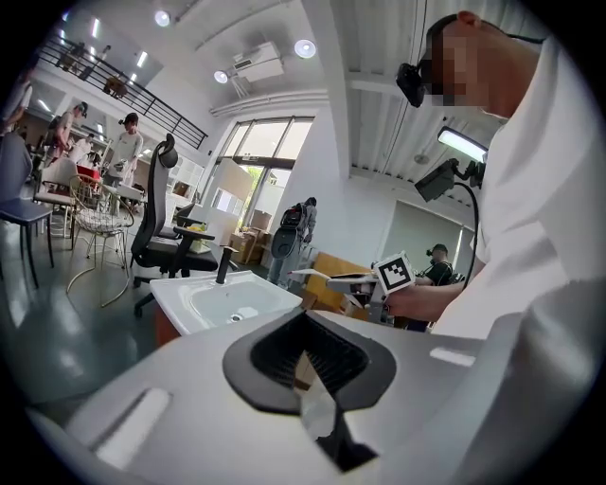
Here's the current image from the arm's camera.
Q1. Say whether the surface at column 381, row 259 sits closer to the lens than the surface at column 416, row 299 does. (yes/no)
A1. no

Q2. What's the straight distance from the surface at column 240, row 201 over to the surface at column 326, row 147? Spell it out.
A2. two hundred fifty-four centimetres

Q3. What distance separates the surface at column 326, row 147 from the camera? Spell it out.
A3. three hundred seven centimetres

Q4. How much further from the camera does the surface at column 240, row 201 appear to be than the surface at column 370, row 190? Spell it out.
A4. sixty-nine centimetres

Q5. What distance separates the surface at column 242, row 152 from the camera? Spell it out.
A5. four hundred thirty centimetres

Q6. Work out how far the surface at column 234, row 203 is from the camera's viewpoint. Spell it out.
A6. three hundred thirty-two centimetres

Q7. Let me check the distance from the surface at column 381, row 259 to the surface at column 242, row 152. Spell it out.
A7. five hundred twenty-nine centimetres

